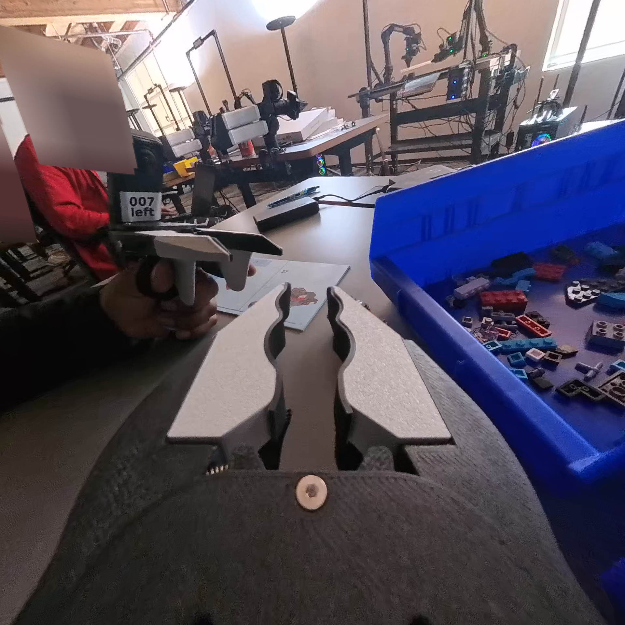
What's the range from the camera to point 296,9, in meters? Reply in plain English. Close to 3.44 meters.
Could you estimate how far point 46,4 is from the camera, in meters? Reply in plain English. 3.71 meters.
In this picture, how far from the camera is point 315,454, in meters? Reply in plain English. Approximately 0.17 meters.
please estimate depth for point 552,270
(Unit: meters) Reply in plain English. Around 0.25 meters.
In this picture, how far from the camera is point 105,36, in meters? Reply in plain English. I'd estimate 4.81 meters.
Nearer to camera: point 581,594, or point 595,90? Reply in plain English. Point 581,594 is closest.
